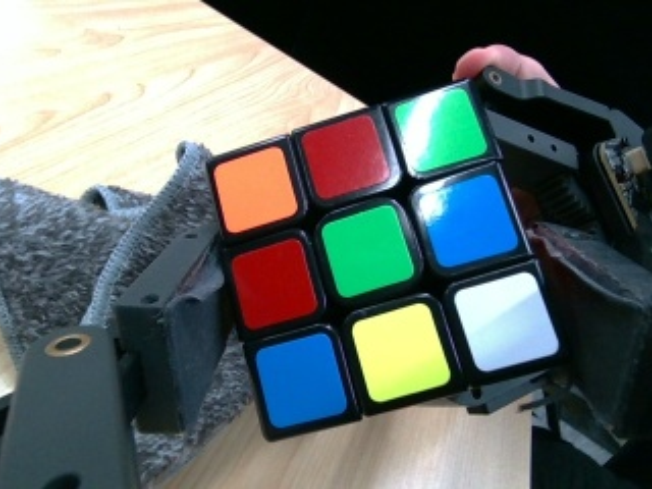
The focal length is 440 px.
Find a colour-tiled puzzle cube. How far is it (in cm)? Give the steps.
Position in the image: (384, 276)
Endpoints: (233, 301), (517, 221)
Size in the image = sqrt((517 - 233)**2 + (301 - 221)**2) = 295 px
Actual size ~ 6.2 cm
Depth = focal length * actual size / size in the image = 440 * 6.2 / 295 = 9.2 cm
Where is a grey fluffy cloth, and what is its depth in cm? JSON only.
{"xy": [62, 249], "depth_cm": 16.3}
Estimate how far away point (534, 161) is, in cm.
15.0
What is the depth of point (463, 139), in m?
0.10
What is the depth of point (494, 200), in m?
0.10
